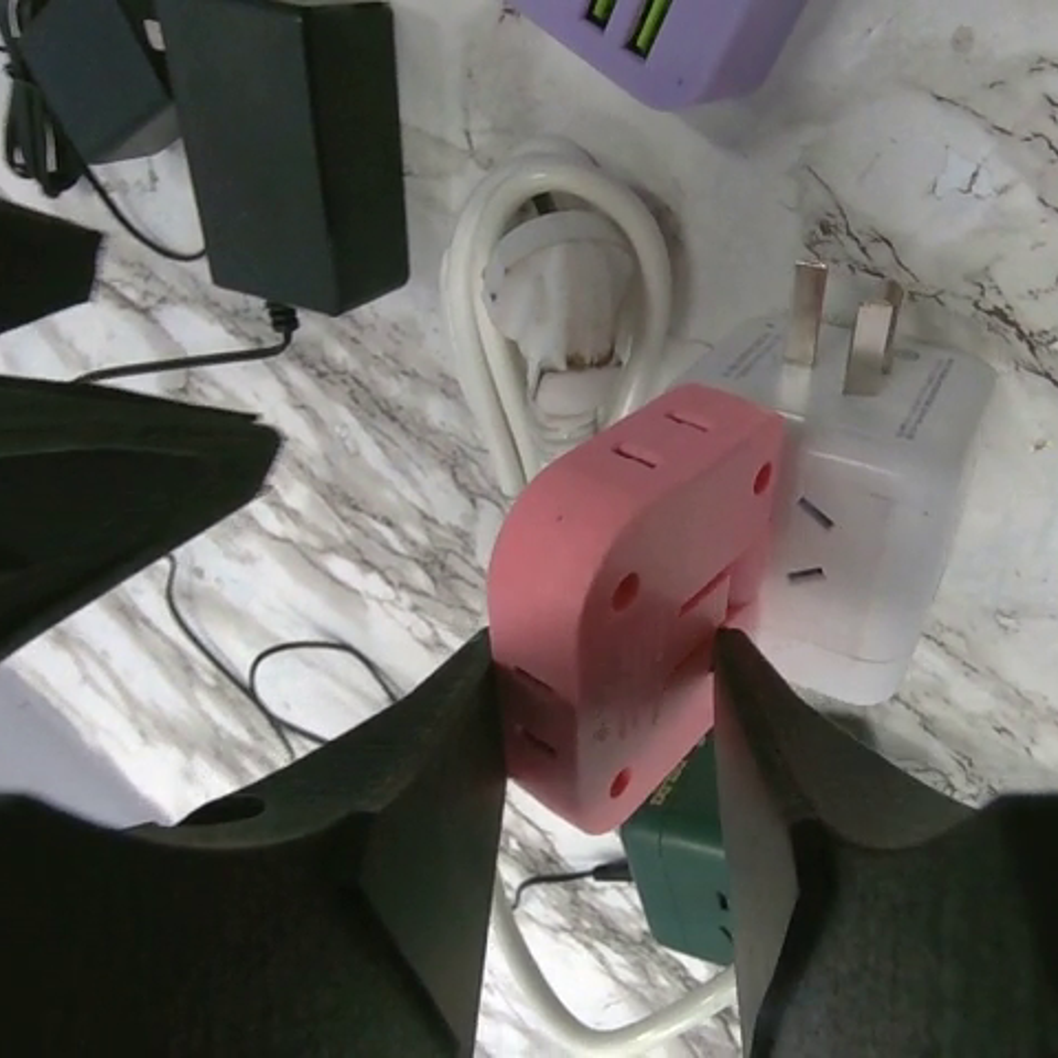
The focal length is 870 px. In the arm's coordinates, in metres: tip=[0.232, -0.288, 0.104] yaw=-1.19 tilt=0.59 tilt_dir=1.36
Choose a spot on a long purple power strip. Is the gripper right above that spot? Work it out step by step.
Long purple power strip: at (677, 54)
Spot straight below the gripper: (614, 649)
Offset right in the picture ≈ -0.018 m (as if seen from straight overhead; perspective puts the point's pixel right of the landing spot)
Offset up in the picture ≈ 0.088 m
Picture right, in the arm's axes = (cos(yaw), sin(yaw)) = (cos(-1.19), sin(-1.19)) = (0.372, -0.928)
Picture up, in the arm's axes = (-sin(yaw), cos(yaw)) = (0.928, 0.372)
Move = offset right × picture right + offset up × picture up = -0.018 × (0.372, -0.928) + 0.088 × (0.928, 0.372) = (0.075, 0.049) m
Target = tip + move = (0.232, -0.288) + (0.075, 0.049) = (0.307, -0.239) m
Length of the move = √(0.075² + 0.049²) = 0.090 m
Lined up (within 0.02 m)? 0.090 ≥ 0.02, so no
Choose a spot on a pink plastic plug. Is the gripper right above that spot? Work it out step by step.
Pink plastic plug: at (633, 545)
Spot straight below the gripper: (614, 649)
Offset right in the picture ≈ 0.013 m
Offset up in the picture ≈ 0.033 m
Picture right, in the arm's axes = (cos(yaw), sin(yaw)) = (cos(-1.19), sin(-1.19)) = (0.372, -0.928)
Picture up, in the arm's axes = (-sin(yaw), cos(yaw)) = (0.928, 0.372)
Move = offset right × picture right + offset up × picture up = 0.013 × (0.372, -0.928) + 0.033 × (0.928, 0.372) = (0.035, 0.000) m
Target = tip + move = (0.232, -0.288) + (0.035, 0.000) = (0.267, -0.288) m
Length of the move = √(0.035² + 0.000²) = 0.035 m
Lined up (within 0.02 m)? 0.035 ≥ 0.02, so no
